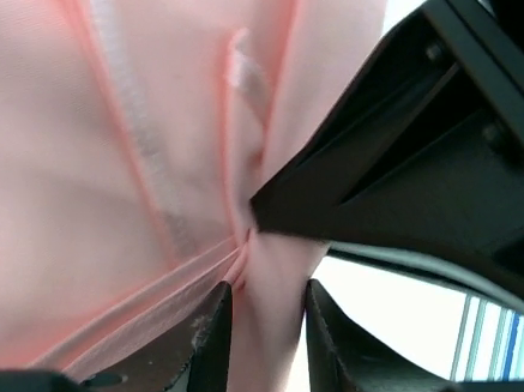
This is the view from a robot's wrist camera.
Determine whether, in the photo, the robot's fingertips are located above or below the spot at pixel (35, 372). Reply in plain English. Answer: The robot's fingertips appear above the spot at pixel (35, 372) in the photo.
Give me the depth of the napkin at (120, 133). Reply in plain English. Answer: The distance between the lens and the napkin at (120, 133) is 130 mm.
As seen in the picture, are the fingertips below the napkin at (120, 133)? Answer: Yes.
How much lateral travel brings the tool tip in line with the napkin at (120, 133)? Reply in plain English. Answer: The horizontal offset in the image from the tool tip to the napkin at (120, 133) is 40 mm left.
